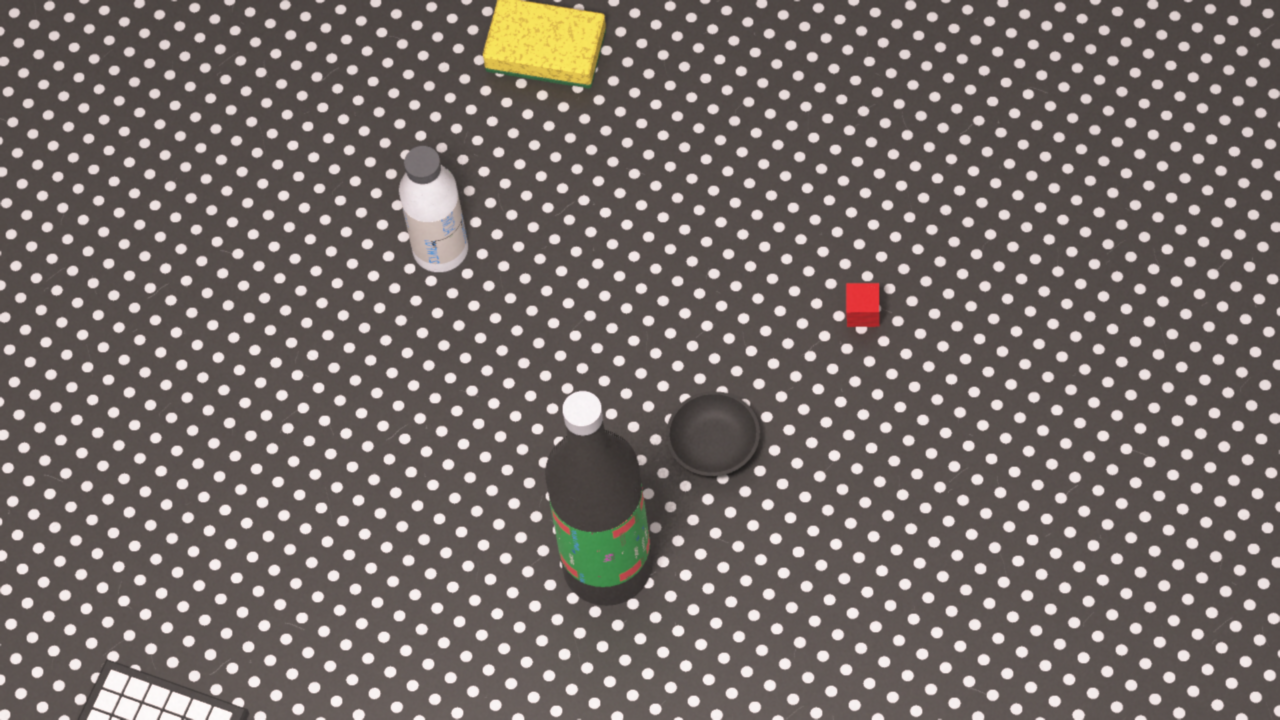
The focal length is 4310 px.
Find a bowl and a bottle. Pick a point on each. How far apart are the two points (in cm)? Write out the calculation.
Bowl: pixel (712, 433), depth ~ 367.7 cm
Bottle: pixel (432, 211), depth ~ 367.0 cm
Offset across the image ~ 30.4 cm
Depth offset = 367.7 - 367.0 = 0.7 cm
Total distance = sqrt(offset across the image**2 + depth offset**2) = sqrt(30.4**2 + 0.7**2) = 30.4 cm
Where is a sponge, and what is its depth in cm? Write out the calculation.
Location: (544, 42)
Edge pixels: (489, 33), (600, 51)
Size in the image = sqrt((600 - 489)**2 + (51 - 33)**2) = 112 px
Physical size ~ 10.1 cm
Depth = focal length * physical size / size in the image = 4310 * 10.1 / 112 = 388.7 cm
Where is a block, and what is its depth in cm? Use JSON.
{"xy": [862, 304], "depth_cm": 369.7}
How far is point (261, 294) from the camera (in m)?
3.767
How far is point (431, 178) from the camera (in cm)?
363.9
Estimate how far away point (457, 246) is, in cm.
374.2
